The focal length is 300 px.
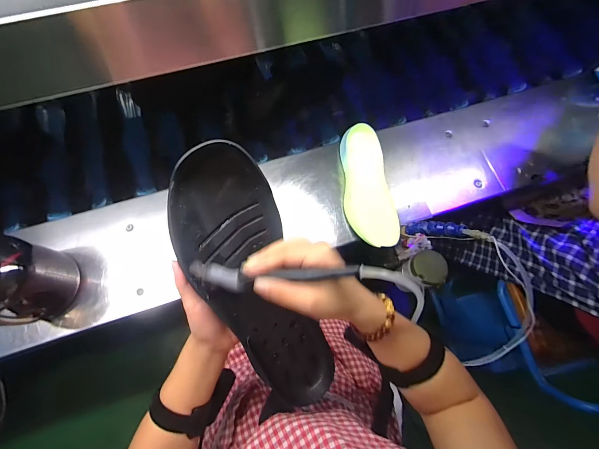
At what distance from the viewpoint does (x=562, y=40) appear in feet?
3.477

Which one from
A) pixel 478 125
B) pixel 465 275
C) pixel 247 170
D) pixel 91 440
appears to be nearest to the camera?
pixel 247 170

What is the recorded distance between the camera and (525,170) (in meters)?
0.776

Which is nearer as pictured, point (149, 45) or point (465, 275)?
point (149, 45)

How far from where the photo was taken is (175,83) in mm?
689

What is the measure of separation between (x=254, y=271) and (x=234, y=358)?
19.0 cm

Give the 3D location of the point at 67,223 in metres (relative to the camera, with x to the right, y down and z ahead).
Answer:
(-0.473, -0.003, 0.590)

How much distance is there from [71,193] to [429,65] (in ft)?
3.233

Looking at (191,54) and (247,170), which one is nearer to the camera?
(247,170)

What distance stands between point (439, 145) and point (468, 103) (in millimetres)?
212

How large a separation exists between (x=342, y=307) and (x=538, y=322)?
84.6cm

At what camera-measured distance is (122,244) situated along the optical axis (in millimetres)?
622

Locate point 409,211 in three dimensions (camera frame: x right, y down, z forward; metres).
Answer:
(0.243, -0.030, 0.695)

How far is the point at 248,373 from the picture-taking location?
1.367 ft

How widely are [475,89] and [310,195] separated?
61.8 cm

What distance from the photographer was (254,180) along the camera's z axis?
0.327 m

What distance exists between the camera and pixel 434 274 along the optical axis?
677 millimetres

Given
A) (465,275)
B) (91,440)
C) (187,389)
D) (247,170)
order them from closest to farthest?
(247,170) < (187,389) < (465,275) < (91,440)

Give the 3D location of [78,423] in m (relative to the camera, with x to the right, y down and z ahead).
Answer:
(-0.875, 0.784, 1.181)

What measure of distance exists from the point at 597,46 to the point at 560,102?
10.76 inches

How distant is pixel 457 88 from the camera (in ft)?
2.870

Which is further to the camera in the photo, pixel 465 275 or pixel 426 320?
pixel 426 320

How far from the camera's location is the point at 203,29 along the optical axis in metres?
0.510
